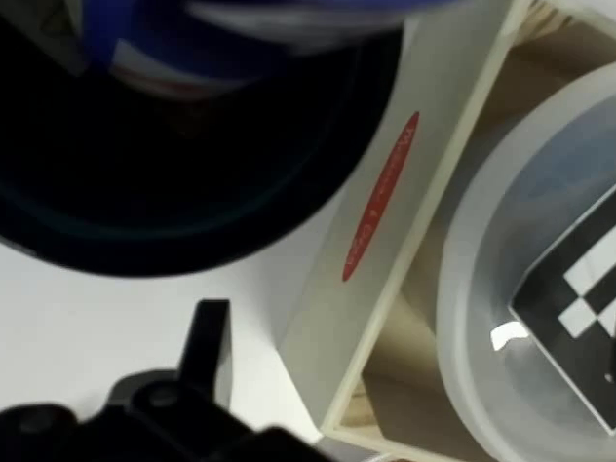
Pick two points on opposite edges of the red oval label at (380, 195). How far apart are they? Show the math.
Actual size ≈ 5.5 cm
Edge pixels: (343, 280), (417, 112)
Apparent size = √((417 − 343)² + (280 − 112)²) = 184 px
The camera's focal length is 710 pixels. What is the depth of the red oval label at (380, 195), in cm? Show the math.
Distance from the camera = focal length × actual size ÷ apparent size = 710 × 5.5 ÷ 184 = 21.2 cm
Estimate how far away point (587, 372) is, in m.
0.190
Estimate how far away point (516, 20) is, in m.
0.176
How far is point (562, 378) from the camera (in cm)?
18.9
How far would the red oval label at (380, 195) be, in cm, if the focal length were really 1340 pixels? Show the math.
Distance from the camera = focal length × actual size ÷ apparent size = 1340 × 5.5 ÷ 184 = 40.1 cm
